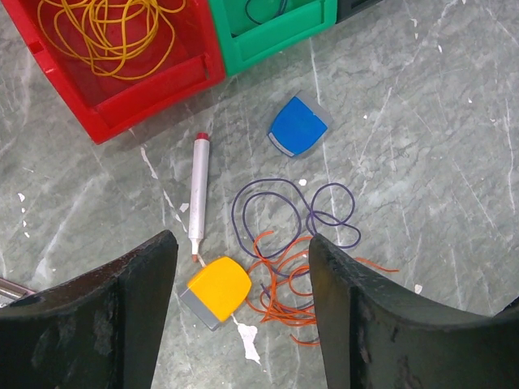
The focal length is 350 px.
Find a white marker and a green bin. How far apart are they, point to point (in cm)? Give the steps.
White marker: pixel (200, 149), depth ≈ 30.5 cm
Green bin: pixel (250, 40), depth ≈ 28.8 cm
Difference across the image ≈ 9.8 cm
Depth difference = 30.5 - 28.8 = 1.7 cm
Straight-line distance = √(difference across the image² + depth difference²) = √(9.8² + 1.7²) = 9.9 cm
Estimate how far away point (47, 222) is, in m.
0.281
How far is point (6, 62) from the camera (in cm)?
28.6
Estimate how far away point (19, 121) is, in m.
0.284
